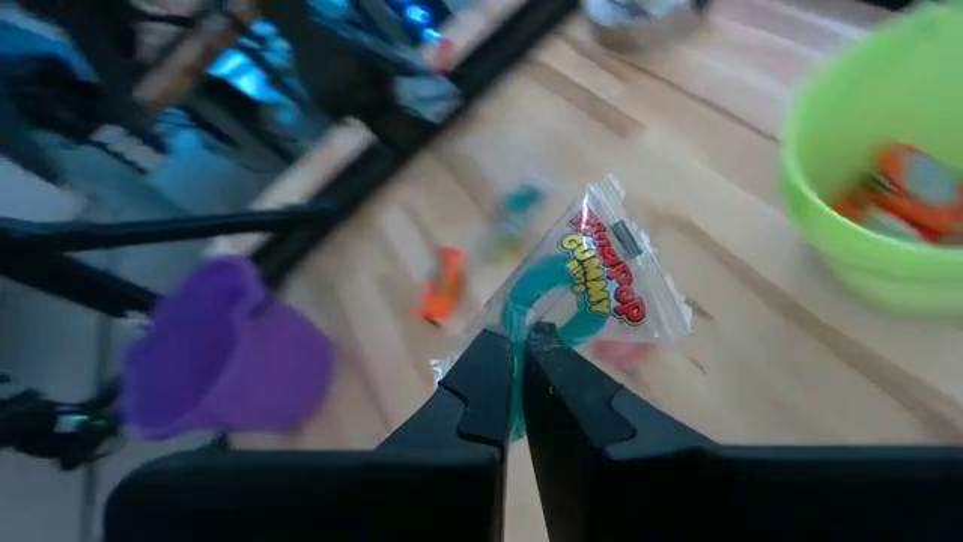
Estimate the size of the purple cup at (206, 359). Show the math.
Real span ~ 17.5 cm
Endpoints: (155, 309), (279, 431)
Span in pixels = sqrt((279 - 155)**2 + (431 - 309)**2) = 174 px
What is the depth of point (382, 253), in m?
0.55
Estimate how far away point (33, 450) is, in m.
0.61
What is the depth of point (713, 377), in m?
0.33
